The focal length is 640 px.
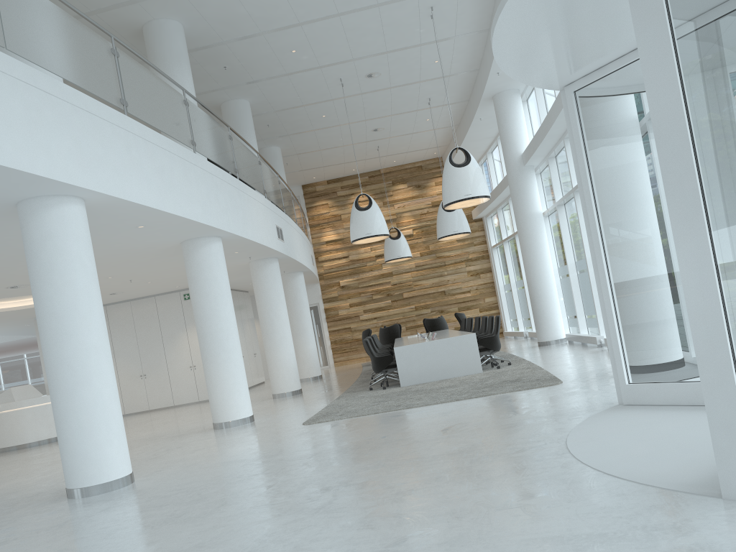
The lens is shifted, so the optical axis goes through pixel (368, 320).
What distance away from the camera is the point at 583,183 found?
6.12 metres

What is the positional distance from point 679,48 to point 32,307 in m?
15.5

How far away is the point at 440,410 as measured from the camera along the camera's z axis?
7940 millimetres

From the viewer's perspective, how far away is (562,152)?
45.0 feet

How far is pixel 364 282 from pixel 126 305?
8.60m

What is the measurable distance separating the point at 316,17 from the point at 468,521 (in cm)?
1007

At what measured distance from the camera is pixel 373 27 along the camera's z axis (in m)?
12.0

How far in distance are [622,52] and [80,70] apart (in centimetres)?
550

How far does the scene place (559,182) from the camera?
14.4m

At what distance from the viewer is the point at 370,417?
8496 mm

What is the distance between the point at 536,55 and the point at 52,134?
4.54 m

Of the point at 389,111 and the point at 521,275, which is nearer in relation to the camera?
the point at 389,111

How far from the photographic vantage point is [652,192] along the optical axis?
5.59 meters

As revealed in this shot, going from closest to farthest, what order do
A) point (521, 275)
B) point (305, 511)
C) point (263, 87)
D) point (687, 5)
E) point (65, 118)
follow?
point (687, 5) < point (305, 511) < point (65, 118) < point (263, 87) < point (521, 275)

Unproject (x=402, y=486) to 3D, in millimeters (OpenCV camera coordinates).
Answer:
(247, 1207, 4611)

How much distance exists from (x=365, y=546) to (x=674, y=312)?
3.66 metres

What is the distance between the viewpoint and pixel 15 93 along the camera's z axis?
5752mm

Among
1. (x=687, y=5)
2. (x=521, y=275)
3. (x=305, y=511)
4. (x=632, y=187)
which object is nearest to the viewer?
(x=687, y=5)

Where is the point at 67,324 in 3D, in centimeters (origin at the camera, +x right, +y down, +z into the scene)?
(-306, 4, 650)

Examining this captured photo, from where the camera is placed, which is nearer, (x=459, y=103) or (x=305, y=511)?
(x=305, y=511)

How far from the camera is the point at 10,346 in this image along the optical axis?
2679cm

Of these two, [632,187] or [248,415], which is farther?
[248,415]

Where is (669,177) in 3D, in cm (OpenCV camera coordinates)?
(152, -72, 322)
